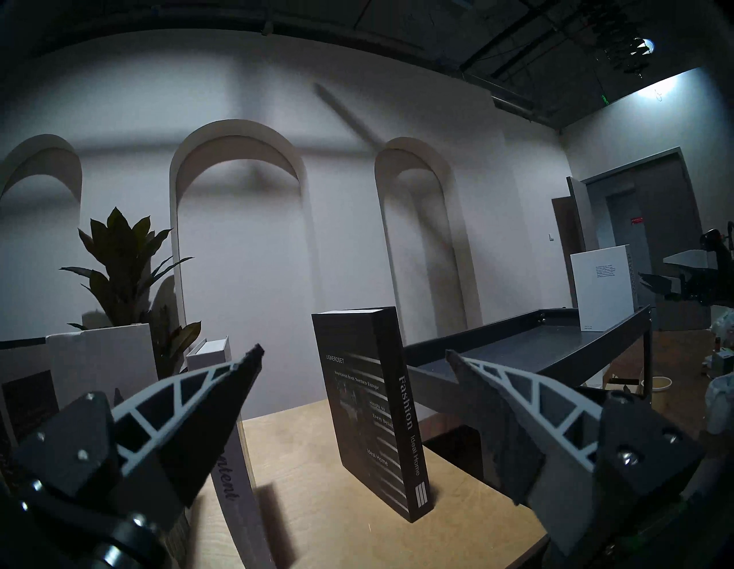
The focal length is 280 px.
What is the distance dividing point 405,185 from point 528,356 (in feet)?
6.387

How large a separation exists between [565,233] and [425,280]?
234.5cm

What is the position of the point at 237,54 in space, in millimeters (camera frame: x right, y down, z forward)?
(-818, -1530, 1621)

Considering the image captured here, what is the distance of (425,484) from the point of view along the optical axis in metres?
0.294

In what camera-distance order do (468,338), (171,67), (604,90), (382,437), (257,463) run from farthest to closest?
1. (604,90)
2. (171,67)
3. (468,338)
4. (257,463)
5. (382,437)

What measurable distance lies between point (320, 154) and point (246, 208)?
0.600 meters

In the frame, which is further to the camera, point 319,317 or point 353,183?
point 353,183

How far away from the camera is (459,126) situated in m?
2.399

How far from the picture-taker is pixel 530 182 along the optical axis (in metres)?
3.111

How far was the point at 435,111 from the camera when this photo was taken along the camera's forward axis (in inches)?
90.29

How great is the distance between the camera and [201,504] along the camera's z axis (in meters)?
0.337

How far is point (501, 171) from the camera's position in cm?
255.5

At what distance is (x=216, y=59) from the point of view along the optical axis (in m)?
1.557

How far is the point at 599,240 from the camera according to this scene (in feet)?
15.754

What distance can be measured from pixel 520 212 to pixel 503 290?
2.805ft

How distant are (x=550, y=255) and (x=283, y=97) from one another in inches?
126.43

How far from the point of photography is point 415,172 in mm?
2348

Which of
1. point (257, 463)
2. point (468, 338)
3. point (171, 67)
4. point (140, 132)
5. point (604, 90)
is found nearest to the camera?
point (257, 463)

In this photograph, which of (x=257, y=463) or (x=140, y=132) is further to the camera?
(x=140, y=132)

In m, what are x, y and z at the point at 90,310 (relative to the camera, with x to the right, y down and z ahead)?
(-1.368, 0.141, 1.197)

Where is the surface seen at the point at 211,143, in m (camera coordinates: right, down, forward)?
(-0.961, -0.905, 1.688)

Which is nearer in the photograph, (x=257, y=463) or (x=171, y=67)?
(x=257, y=463)

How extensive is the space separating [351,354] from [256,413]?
1586mm
